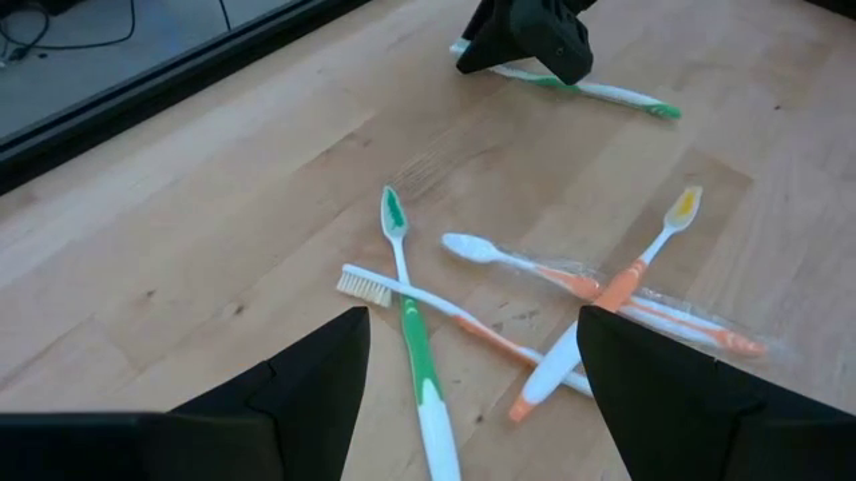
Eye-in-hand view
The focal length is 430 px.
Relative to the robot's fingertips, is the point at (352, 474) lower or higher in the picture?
lower
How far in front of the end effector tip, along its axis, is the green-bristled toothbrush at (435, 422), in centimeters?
6.5 cm
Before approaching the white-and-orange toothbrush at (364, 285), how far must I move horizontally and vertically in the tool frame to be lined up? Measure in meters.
0.048 m to the left and 0.049 m down
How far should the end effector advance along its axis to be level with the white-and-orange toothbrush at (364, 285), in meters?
0.123 m
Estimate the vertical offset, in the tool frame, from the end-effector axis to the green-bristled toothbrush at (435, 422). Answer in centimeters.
9.2 cm down
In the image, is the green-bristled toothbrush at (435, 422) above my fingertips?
no
